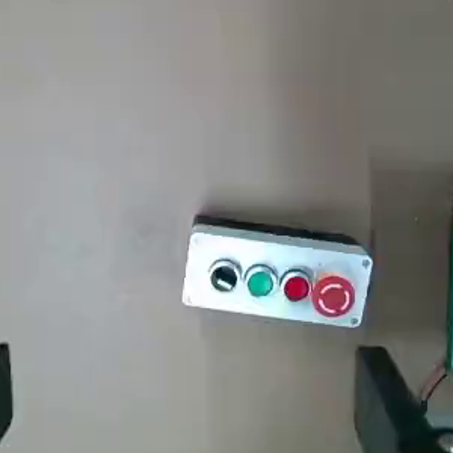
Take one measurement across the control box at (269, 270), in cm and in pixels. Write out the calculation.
Actual size ≈ 16.9 cm
Opposite edges: (188, 260), (369, 284)
Apparent size = √((369 - 188)² + (284 - 260)²) = 183 px
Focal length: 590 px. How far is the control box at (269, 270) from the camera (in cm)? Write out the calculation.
Distance = focal length × actual size / apparent size = 590 × 16.9 / 183 = 54.5 cm
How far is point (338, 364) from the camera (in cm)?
62.9
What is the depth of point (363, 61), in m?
0.58
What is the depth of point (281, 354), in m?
0.63
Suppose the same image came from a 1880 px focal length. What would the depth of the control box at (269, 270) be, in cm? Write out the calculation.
Distance = focal length × actual size / apparent size = 1880 × 16.9 / 183 = 173.6 cm
